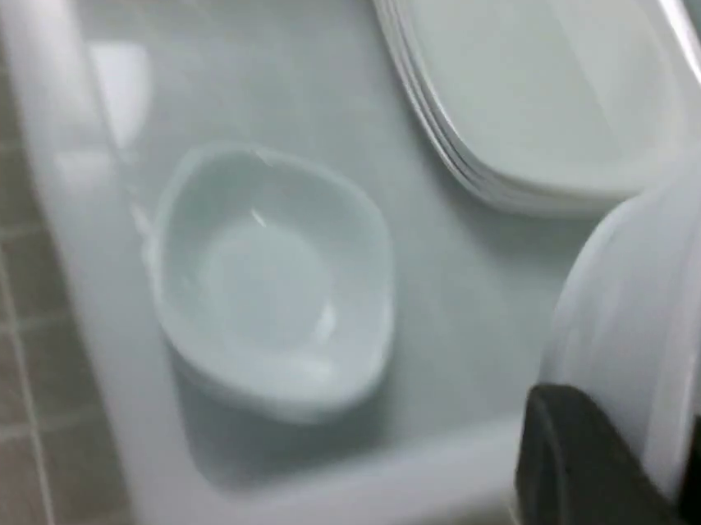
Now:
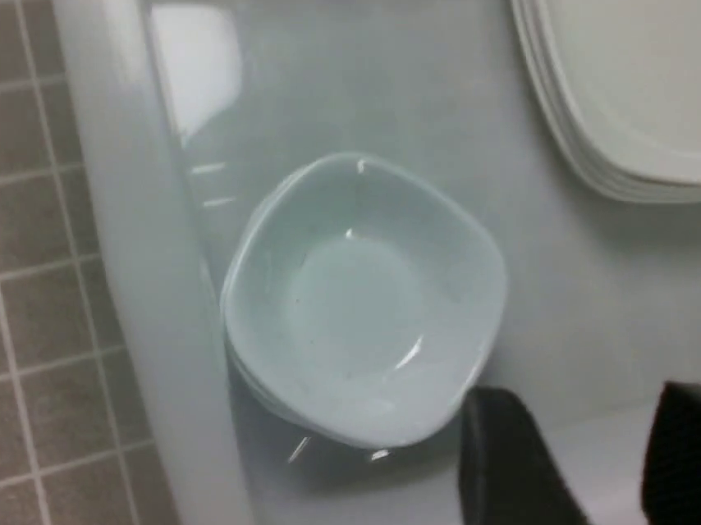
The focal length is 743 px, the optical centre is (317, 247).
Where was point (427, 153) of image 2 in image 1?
[325, 153]
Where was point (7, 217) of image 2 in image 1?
out of view
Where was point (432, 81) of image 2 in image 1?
[327, 93]
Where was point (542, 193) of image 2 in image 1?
[426, 191]
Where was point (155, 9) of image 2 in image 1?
[76, 16]
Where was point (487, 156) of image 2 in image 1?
[377, 158]
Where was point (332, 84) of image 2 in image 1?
[239, 89]
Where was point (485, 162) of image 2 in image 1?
[376, 163]
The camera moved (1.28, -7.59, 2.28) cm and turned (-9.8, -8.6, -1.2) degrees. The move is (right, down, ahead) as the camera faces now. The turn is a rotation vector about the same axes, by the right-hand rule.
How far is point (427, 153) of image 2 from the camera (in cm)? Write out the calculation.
In image 1: (325, 153)
Lens distortion: small
Corrected for the turn = (325, 153) rotated by (9.8, 8.6, 1.2) degrees = (444, 19)
Parallax in y = 19 − 153 = -134 px
Pixels from centre = 19 − 247 = -228 px
Depth = (focal length × move down − pixels from centre × move ahead) / parallax = (743 × (-7.59) − (-228) × 2.28) / (-134) = (-5639.37 − (-519.84)) / (-134) = -5119.53 / (-134) = 38.2 cm
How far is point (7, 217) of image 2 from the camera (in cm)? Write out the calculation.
In image 1: out of view, so can't triangulate
Estimated depth ≈ 33.5 cm
